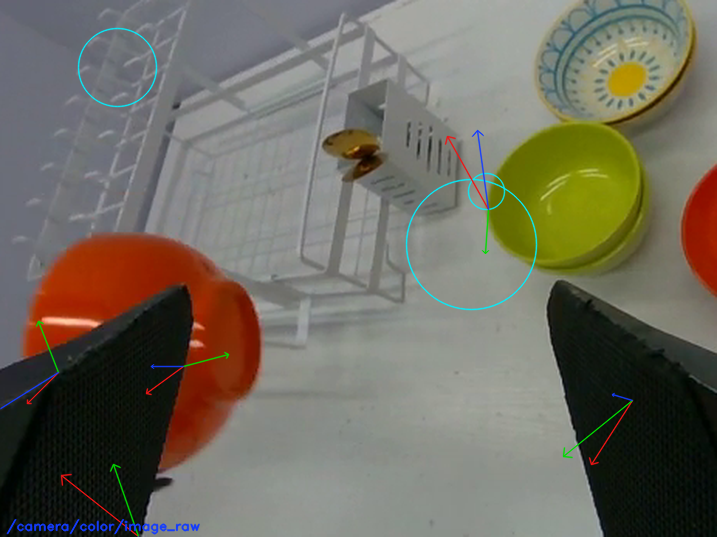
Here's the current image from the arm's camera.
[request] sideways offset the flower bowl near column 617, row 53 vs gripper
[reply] right: 8.0 inches
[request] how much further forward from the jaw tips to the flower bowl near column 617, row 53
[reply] 13.4 inches
